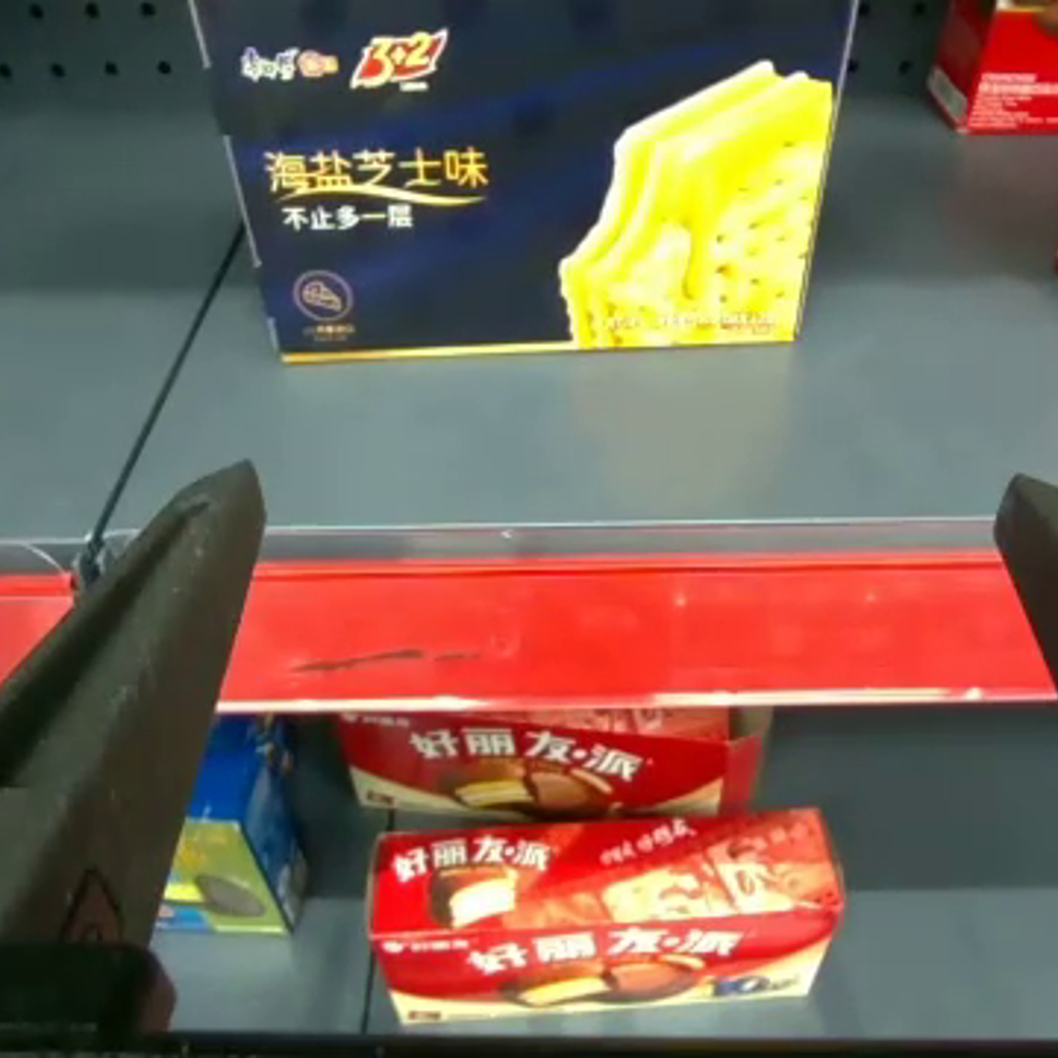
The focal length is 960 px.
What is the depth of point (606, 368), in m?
0.293
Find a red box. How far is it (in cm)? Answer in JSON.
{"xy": [621, 912], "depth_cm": 48.7}
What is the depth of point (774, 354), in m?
0.298
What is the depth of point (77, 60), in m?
0.440
